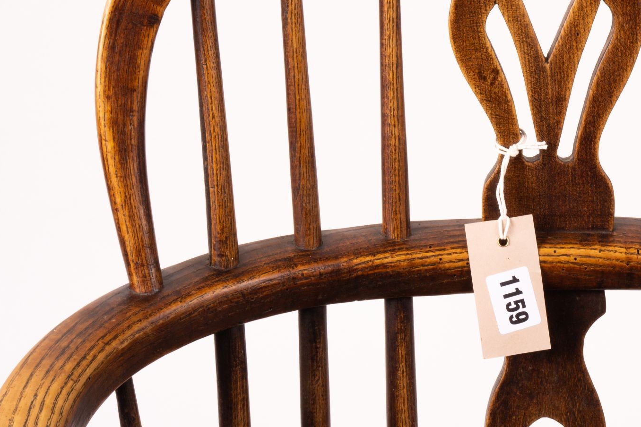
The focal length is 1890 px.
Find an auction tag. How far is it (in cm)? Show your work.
Location: (507, 287)
Endpoints: (496, 219), (516, 352)
Span in pixels = √((516 − 496)² + (352 − 219)²) = 134 px
Real span ≈ 6.8 cm
Distance from the camera = focal length × real span ÷ span in pixels = 1890 × 6.8 ÷ 134 = 95.9 cm
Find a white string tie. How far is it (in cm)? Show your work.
Location: (500, 183)
Endpoints: (499, 243), (522, 131)
Span in pixels = √((522 − 499)² + (243 − 131)²) = 114 px
Real span ≈ 5.8 cm
Distance from the camera = focal length × real span ÷ span in pixels = 1890 × 5.8 ÷ 114 = 96.2 cm
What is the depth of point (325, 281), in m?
0.950
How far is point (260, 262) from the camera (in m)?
0.947
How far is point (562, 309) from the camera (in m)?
0.977
